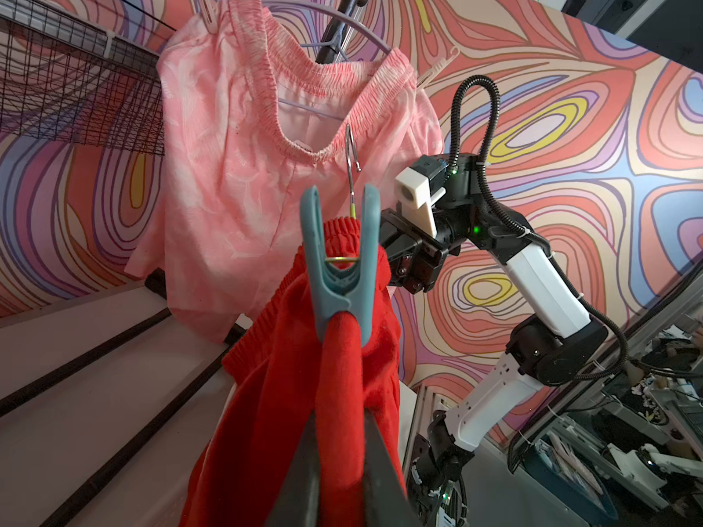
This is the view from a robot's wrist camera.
- What's the distance from my viewpoint to pixel column 590, row 70? (in centimeters) Leave out the unit.
= 67.2
- Does the camera see pixel column 511, row 406 from a shorter distance than pixel column 351, row 108?
= No
- Report the depth value at pixel column 45, row 270. (in centimeters) Leave out the unit.
= 51.0
- Please report the distance between the lens and pixel column 388, row 448. (in centimeters) Leave out the unit.
= 8.2
- Report the point-to-point distance between pixel column 511, row 406 and pixel column 183, row 376. (in centimeters) Leave out the unit.
= 62.0
- What's the depth to pixel column 594, row 122? (in centimeters) Leave out the unit.
= 68.9
